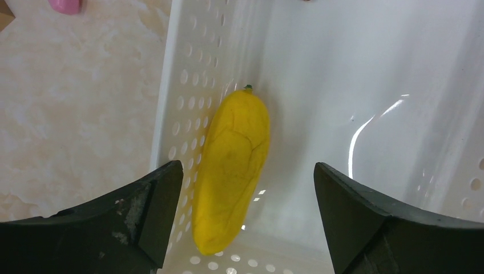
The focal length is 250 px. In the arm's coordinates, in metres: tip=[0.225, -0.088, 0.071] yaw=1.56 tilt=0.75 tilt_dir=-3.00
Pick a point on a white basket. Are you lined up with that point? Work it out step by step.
White basket: pixel (362, 68)
Where the gripper would land if lowered vertically: (249, 162)
Error right in the image ≈ 0.079 m
Error up in the image ≈ 0.066 m
Image right, in the arm's axes = (cos(yaw), sin(yaw)) = (cos(1.56), sin(1.56)) = (0.011, 1.000)
Image up, in the arm's axes = (-sin(yaw), cos(yaw)) = (-1.000, 0.011)
Move = error right · image right + error up · image up = 0.079 · (0.011, 1.000) + 0.066 · (-1.000, 0.011) = (-0.065, 0.080) m
Goal = tip + move = (0.225, -0.088) + (-0.065, 0.080) = (0.160, -0.008) m
Length of the move = √((-0.065)² + 0.080²) = 0.103 m
Lined up (within 0.02 m)? 0.103 ≥ 0.02, so no
